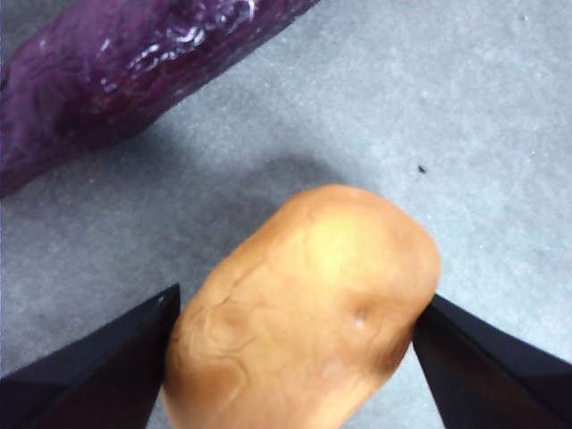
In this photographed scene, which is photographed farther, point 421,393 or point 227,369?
point 421,393

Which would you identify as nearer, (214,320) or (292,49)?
(214,320)

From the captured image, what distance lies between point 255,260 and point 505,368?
6.0cm

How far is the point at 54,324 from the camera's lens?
147 millimetres

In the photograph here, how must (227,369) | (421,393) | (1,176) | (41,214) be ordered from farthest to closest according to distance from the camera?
1. (421,393)
2. (41,214)
3. (1,176)
4. (227,369)

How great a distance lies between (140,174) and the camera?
0.486 feet

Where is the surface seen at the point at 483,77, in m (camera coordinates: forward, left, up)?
(0.165, -0.077, 0.056)

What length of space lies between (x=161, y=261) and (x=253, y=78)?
3.00 inches

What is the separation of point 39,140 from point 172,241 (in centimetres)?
5.4

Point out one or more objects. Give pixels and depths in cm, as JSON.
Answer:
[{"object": "potato", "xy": [304, 304], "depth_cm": 9.8}]

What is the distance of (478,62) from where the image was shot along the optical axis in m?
0.164

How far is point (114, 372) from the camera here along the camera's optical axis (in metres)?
0.092

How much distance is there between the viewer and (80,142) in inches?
4.74

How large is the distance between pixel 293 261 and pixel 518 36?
140 millimetres

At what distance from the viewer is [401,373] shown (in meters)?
0.166

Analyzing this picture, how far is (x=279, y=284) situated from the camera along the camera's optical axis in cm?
10.0

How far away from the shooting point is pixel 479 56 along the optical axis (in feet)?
0.538

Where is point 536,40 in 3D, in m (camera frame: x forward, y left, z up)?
(0.167, -0.100, 0.072)
